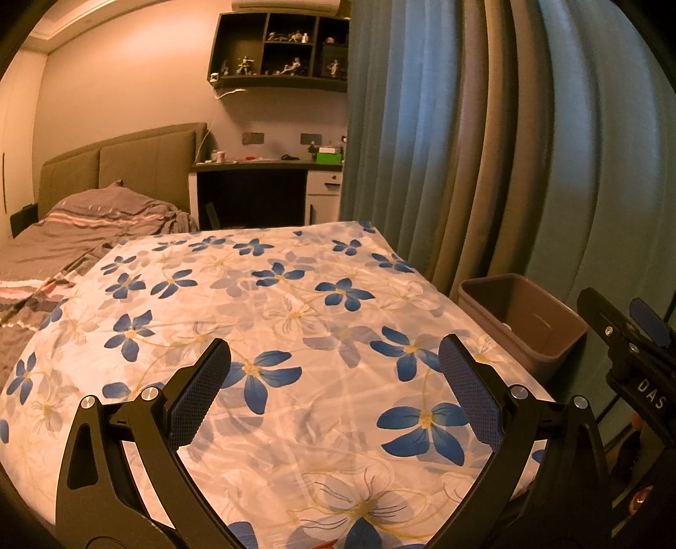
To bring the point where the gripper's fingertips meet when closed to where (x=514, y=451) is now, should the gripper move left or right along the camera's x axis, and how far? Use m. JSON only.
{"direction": "right", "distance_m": 0.047}

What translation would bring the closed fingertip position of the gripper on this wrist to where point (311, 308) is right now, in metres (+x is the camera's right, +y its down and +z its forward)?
(-0.037, 0.027, 0.275)

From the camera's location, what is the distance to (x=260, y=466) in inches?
6.64

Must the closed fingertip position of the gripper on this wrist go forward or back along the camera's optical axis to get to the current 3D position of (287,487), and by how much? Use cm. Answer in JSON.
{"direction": "forward", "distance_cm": 2.2}

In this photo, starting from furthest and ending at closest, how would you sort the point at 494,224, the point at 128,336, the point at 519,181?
the point at 494,224, the point at 519,181, the point at 128,336

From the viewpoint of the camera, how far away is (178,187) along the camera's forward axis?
1.471m

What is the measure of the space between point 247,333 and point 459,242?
1.822 feet

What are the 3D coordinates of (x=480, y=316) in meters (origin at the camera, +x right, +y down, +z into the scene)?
(0.240, 0.078, 0.371)

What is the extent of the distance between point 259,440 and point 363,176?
1166 mm

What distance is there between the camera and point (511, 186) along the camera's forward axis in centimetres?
45.2

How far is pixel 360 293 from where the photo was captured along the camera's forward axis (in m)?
0.460

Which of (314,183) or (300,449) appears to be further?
(314,183)

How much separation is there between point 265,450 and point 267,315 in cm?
21.8

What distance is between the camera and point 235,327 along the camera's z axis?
1.123 ft

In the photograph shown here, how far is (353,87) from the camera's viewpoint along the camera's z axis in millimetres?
1233

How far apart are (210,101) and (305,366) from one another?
2095mm

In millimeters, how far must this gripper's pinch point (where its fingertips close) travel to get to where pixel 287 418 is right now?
154

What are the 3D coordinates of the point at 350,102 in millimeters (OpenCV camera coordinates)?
(91, -985, 1293)

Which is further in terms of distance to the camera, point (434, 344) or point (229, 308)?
point (229, 308)

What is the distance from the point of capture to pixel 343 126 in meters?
1.906

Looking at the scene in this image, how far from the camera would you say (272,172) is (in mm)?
1539

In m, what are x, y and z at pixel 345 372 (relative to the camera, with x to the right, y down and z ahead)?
(0.013, 0.122, 0.289)

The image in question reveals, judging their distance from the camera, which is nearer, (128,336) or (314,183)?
(128,336)

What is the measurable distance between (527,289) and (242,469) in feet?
2.029

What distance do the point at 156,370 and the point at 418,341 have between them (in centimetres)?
35.6

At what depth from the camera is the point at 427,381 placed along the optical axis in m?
0.277

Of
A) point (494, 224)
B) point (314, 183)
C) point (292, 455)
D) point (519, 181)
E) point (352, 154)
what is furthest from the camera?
point (314, 183)
